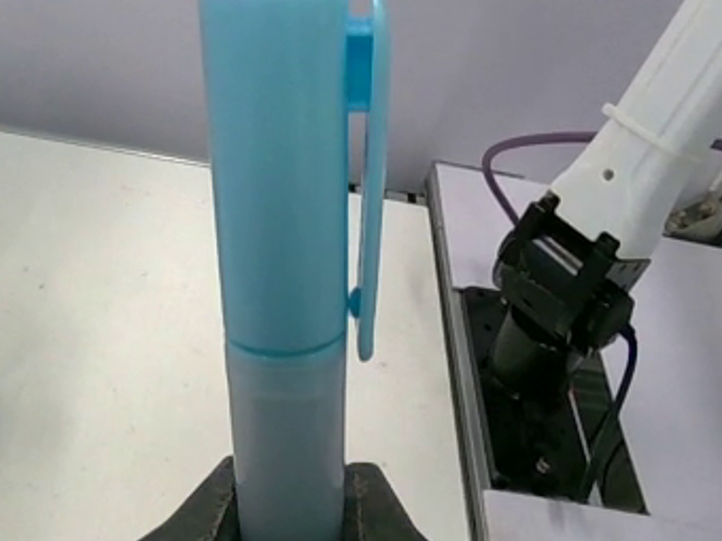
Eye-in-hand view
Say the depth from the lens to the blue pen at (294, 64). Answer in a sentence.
The blue pen has a depth from the camera of 0.080 meters.
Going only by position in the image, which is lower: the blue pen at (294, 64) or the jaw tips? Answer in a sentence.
In the image, the jaw tips appear lower than the blue pen at (294, 64).
